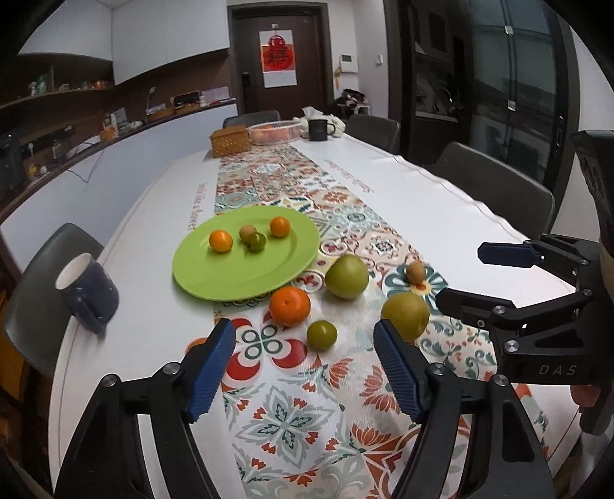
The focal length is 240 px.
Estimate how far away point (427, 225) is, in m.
0.378
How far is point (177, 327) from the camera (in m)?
0.247
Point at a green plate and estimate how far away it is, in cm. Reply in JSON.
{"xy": [237, 274], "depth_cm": 30.6}
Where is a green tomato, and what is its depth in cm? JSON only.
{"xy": [321, 333], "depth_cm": 21.1}
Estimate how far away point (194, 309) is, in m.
0.269
